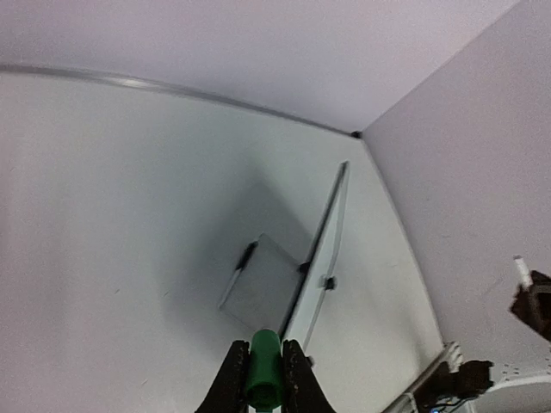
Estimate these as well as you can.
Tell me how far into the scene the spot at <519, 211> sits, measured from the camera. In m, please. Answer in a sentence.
Looking through the camera, the spot at <519, 211> is about 0.564 metres away.

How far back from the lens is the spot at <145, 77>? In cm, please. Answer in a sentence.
Measured from the camera, the spot at <145, 77> is 53.2 centimetres away.

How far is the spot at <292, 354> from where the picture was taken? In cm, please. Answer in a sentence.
The camera sees the spot at <292, 354> at a depth of 7.7 centimetres.

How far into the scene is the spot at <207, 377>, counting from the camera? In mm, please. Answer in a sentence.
The camera is separated from the spot at <207, 377> by 328 millimetres.

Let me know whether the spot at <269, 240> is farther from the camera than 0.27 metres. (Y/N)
Y

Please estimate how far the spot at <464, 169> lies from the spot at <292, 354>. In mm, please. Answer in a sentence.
Going straight from the spot at <464, 169> to the spot at <292, 354> covers 836 millimetres.

